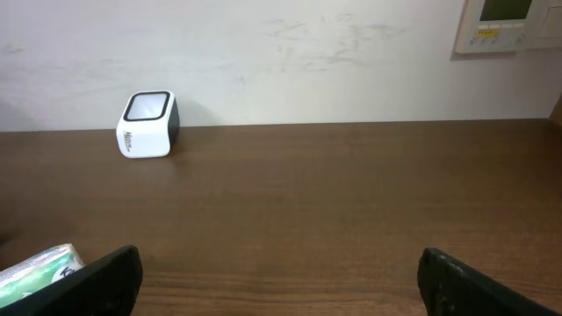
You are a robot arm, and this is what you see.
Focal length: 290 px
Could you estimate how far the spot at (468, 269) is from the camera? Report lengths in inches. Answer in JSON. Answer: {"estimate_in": 2.9}
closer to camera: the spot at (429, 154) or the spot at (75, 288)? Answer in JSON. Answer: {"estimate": "spot at (75, 288)"}
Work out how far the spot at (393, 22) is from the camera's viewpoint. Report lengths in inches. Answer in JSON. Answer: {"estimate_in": 21.1}
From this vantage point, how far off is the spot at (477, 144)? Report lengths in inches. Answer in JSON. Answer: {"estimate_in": 20.7}
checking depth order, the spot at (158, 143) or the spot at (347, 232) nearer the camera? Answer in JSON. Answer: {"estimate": "spot at (347, 232)"}
